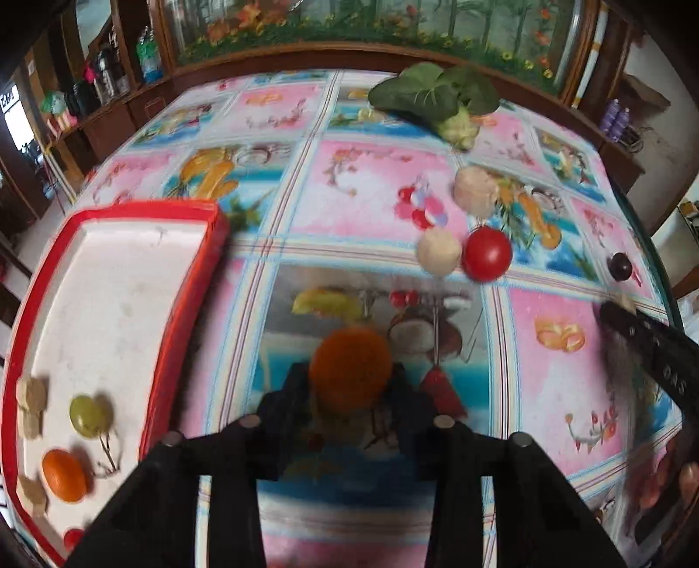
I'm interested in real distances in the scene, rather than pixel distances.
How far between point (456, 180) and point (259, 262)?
148mm

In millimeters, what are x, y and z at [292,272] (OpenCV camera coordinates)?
(-31, -16, 151)

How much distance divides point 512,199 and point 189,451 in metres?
0.27

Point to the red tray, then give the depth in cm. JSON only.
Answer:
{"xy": [188, 306], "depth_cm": 11.2}

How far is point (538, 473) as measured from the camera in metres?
0.05

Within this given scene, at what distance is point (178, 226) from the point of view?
155 millimetres

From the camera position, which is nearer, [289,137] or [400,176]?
[400,176]

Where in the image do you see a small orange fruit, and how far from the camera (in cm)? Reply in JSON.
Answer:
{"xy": [350, 367], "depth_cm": 10.0}

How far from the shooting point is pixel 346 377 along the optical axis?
0.323 ft

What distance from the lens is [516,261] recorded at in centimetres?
16.0

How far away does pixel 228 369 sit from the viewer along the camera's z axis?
12.4 cm

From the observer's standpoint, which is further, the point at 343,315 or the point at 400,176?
the point at 400,176

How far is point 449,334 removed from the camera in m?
0.14

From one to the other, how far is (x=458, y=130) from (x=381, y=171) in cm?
10.3

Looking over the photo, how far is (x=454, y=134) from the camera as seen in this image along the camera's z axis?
213 mm

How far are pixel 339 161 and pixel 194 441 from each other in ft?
0.71

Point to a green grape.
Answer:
(90,415)

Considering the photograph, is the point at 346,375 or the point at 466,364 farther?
the point at 466,364

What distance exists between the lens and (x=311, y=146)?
8.51 inches

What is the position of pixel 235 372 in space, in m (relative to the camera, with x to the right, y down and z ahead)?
(-0.055, 0.036, 0.123)
